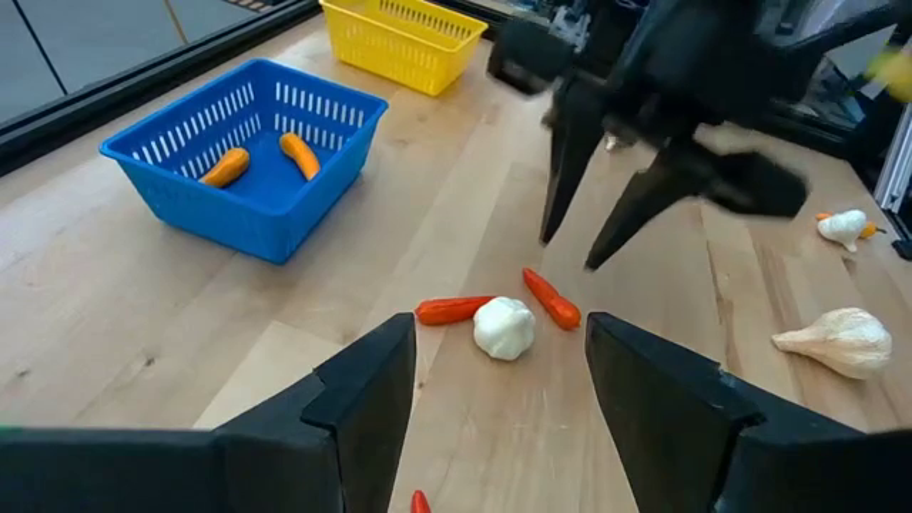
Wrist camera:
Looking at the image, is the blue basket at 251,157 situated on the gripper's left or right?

Pretty sure it's left.

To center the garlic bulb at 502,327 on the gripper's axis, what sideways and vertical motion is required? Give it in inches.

The gripper should go 0.5 inches to the right and 2.8 inches down.

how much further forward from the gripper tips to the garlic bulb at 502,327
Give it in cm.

Looks like 13.9 centimeters.

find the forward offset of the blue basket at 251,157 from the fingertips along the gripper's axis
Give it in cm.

26.1 centimeters from the fingertips.

